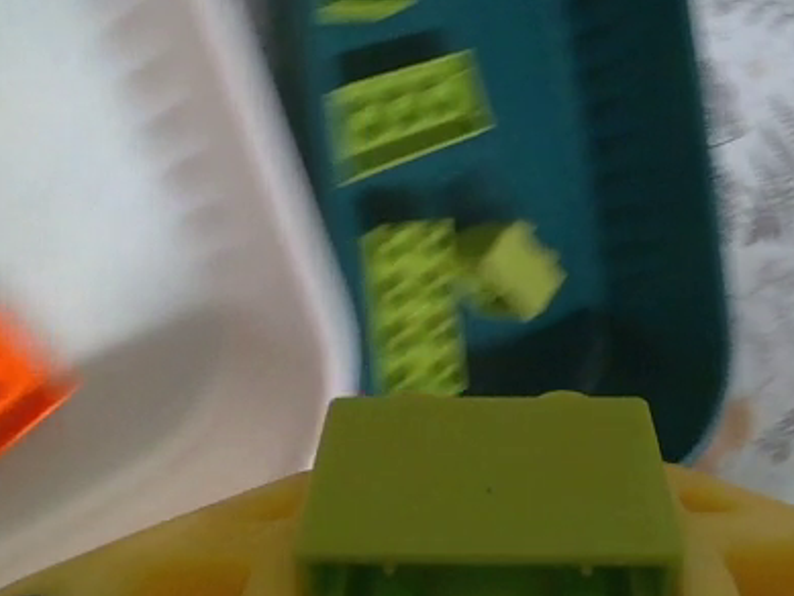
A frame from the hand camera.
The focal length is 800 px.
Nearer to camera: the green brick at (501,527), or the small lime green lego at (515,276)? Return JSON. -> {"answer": "green brick"}
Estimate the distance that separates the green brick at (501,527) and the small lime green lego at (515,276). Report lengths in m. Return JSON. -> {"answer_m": 0.223}
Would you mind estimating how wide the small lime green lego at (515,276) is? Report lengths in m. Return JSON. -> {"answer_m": 0.032}
